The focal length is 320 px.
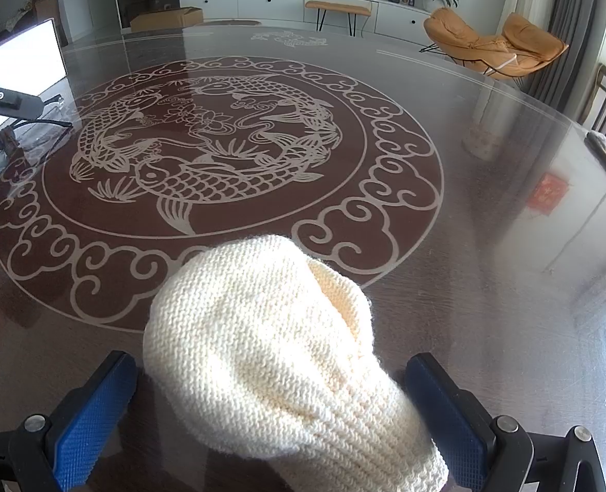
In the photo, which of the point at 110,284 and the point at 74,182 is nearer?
the point at 110,284

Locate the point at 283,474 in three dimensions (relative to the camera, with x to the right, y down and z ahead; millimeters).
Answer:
(-4, 68, 77)

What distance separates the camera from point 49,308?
113mm

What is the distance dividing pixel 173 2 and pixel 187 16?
0.49m

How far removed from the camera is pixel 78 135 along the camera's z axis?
0.682ft

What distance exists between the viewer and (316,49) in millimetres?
359

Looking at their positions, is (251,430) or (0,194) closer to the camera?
(251,430)

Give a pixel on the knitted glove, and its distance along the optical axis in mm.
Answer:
(290, 382), 77 mm

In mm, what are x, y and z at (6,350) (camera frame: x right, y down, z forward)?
(-139, 48, 95)

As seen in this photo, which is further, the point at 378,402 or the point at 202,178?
the point at 202,178

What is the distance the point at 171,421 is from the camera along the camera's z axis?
0.306 ft

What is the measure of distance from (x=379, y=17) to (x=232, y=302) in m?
2.79

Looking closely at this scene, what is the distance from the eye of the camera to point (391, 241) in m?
0.15

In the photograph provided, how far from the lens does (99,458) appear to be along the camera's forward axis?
0.08 metres

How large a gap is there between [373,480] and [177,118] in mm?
253

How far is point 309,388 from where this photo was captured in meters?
0.08

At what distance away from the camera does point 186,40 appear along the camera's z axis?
1.268 feet

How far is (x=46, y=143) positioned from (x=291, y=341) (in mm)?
277
